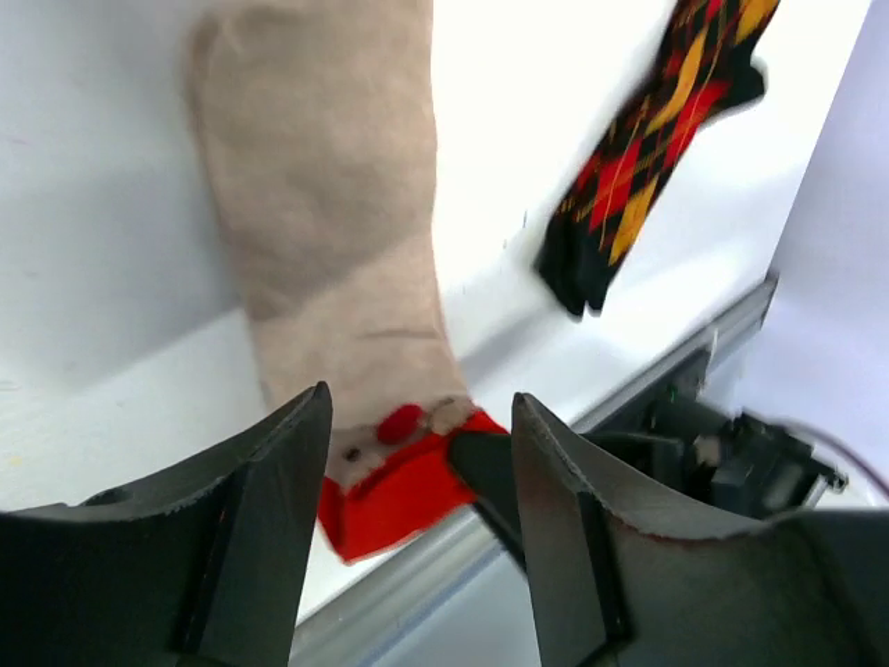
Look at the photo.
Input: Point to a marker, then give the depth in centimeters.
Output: not in this picture
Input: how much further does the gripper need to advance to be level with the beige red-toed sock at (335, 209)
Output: 6.8 cm
